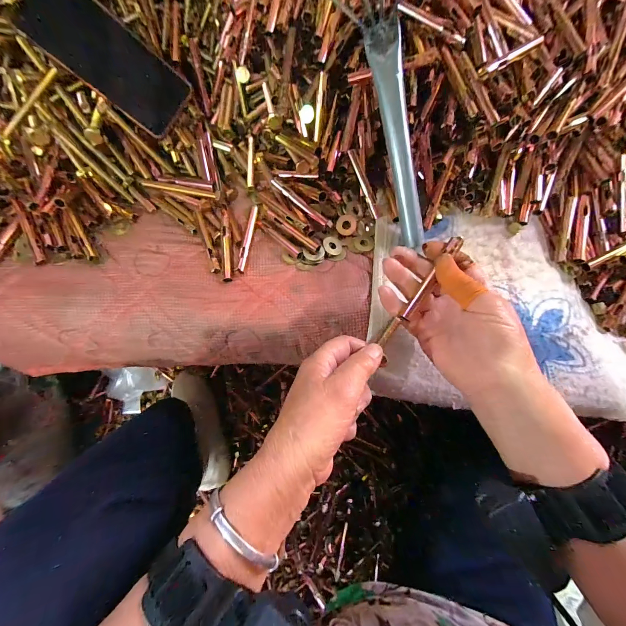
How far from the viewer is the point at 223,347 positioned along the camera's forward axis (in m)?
0.336

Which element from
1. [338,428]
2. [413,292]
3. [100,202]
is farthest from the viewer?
[100,202]

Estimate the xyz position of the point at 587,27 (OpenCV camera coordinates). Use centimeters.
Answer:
(29.8, -31.0, 31.9)

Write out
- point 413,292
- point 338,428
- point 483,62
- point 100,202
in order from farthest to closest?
point 100,202 > point 483,62 > point 413,292 > point 338,428

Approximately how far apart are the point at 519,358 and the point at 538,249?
0.214 metres

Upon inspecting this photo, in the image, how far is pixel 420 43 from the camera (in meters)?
0.313

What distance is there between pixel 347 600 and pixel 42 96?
650mm

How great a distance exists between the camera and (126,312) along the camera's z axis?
0.322 metres

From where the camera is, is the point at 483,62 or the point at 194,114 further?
the point at 194,114

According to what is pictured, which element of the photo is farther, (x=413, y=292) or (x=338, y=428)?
(x=413, y=292)

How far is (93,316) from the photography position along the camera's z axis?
320mm

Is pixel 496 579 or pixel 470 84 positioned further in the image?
pixel 496 579

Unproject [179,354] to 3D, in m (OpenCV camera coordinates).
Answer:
(-0.157, 0.048, 0.345)

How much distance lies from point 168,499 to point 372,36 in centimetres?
51.2

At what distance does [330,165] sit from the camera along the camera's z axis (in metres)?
0.349

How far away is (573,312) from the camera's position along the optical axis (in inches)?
12.63

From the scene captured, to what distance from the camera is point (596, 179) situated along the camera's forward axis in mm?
339

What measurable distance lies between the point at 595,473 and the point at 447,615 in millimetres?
232

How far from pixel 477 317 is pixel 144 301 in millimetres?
328

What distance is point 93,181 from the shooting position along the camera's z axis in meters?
0.361

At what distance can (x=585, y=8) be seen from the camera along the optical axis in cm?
32.0

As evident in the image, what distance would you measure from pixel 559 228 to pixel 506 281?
0.349ft

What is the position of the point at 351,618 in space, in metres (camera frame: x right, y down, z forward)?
(0.036, 0.285, 0.274)
